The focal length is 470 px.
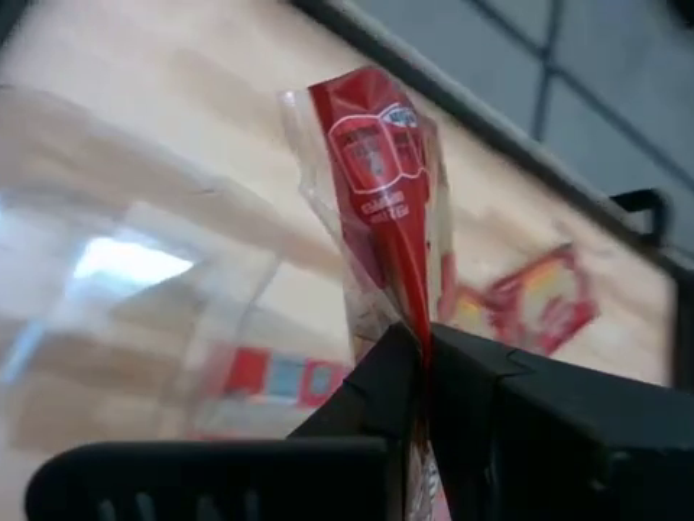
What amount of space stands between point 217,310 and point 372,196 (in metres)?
0.295

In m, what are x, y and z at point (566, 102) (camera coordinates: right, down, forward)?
(1.000, -0.723, 2.086)

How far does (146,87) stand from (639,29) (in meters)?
3.045

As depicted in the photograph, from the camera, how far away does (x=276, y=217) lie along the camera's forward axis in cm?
41.2

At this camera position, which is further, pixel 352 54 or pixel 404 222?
pixel 352 54

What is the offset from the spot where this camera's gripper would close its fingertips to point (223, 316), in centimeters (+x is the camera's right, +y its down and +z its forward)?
(-11.2, 2.3, 26.2)

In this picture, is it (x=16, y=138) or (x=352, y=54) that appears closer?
(x=16, y=138)

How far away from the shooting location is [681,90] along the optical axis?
264.1 centimetres

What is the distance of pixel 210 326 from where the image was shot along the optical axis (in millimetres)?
363

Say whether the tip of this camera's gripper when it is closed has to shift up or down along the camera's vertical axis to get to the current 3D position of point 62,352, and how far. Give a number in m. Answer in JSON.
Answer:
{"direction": "down", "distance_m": 0.039}

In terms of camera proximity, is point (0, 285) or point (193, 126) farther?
point (193, 126)

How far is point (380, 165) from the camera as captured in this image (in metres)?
0.100

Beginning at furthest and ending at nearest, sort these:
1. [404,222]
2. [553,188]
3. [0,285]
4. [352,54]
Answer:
[553,188], [352,54], [0,285], [404,222]

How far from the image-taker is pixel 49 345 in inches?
12.03

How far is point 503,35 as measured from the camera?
6.468ft

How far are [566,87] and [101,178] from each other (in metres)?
2.250

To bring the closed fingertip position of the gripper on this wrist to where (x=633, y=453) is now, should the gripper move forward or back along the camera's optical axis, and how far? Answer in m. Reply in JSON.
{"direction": "back", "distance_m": 0.075}

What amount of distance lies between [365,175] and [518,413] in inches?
2.25

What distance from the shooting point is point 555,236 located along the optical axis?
640 mm

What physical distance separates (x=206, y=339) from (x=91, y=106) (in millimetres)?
189

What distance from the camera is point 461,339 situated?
0.090 metres

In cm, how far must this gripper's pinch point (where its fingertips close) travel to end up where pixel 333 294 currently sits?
32.1

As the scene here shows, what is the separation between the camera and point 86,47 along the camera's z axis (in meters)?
0.354

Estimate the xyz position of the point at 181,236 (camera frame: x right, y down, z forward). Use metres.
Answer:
(-0.126, -0.018, 0.365)

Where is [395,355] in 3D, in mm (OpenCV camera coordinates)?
(9, 17, 84)

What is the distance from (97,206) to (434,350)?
31.8 cm

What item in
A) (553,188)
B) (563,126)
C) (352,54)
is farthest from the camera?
(563,126)
